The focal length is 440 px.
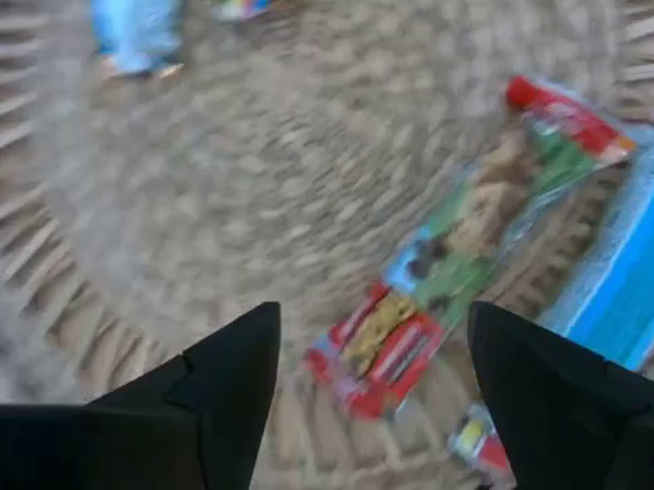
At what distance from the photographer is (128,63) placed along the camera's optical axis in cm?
19.3

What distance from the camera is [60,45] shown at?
209 mm

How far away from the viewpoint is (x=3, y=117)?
215 millimetres

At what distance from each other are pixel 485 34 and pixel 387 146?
5.5 centimetres

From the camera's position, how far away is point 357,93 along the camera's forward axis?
176mm

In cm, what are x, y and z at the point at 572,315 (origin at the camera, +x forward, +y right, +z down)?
(13.4, 7.5, 2.1)

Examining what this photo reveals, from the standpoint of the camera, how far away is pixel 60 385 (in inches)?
7.86

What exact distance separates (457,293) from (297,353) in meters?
0.067

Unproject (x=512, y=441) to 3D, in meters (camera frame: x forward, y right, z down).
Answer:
(0.085, 0.036, 0.038)

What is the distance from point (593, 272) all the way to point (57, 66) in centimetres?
24.2

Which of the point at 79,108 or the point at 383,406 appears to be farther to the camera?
the point at 79,108

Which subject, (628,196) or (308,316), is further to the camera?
(308,316)

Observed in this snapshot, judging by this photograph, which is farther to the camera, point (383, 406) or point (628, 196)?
point (383, 406)

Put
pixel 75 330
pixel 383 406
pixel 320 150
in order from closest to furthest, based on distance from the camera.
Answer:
pixel 383 406
pixel 320 150
pixel 75 330

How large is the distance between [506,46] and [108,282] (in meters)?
0.191

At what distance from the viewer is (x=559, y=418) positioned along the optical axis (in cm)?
7.0

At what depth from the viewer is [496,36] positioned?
16.4cm

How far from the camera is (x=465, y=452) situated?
14.7 centimetres

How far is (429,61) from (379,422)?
0.456 feet

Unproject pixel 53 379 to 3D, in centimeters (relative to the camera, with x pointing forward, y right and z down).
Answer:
(20.1, -12.6, 6.2)

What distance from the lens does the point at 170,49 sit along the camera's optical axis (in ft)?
0.617

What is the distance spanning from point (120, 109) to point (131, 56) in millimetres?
24

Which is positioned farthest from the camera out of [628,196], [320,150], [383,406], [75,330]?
[75,330]
